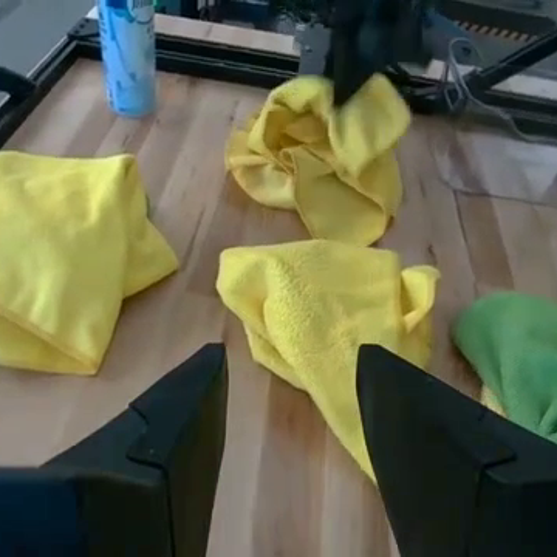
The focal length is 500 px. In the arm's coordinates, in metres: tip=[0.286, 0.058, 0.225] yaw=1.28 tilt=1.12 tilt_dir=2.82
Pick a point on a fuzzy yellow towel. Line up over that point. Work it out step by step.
Fuzzy yellow towel: pixel (322, 296)
Going straight down, the gripper lands: below the picture
Offset right in the picture ≈ 0.049 m
Offset up in the picture ≈ 0.184 m
Picture right, in the arm's axes = (cos(yaw), sin(yaw)) = (cos(1.28), sin(1.28)) = (0.287, 0.958)
Picture up, in the arm's axes = (-sin(yaw), cos(yaw)) = (-0.958, 0.287)
Move = offset right × picture right + offset up × picture up = 0.049 × (0.287, 0.958) + 0.184 × (-0.958, 0.287) = (-0.162, 0.100) m
Goal = tip + move = (0.286, 0.058) + (-0.162, 0.100) = (0.124, 0.158) m
Length of the move = √((-0.162)² + 0.100²) = 0.190 m
Lined up before the move (within 0.02 m)? 0.190 ≥ 0.02, so no
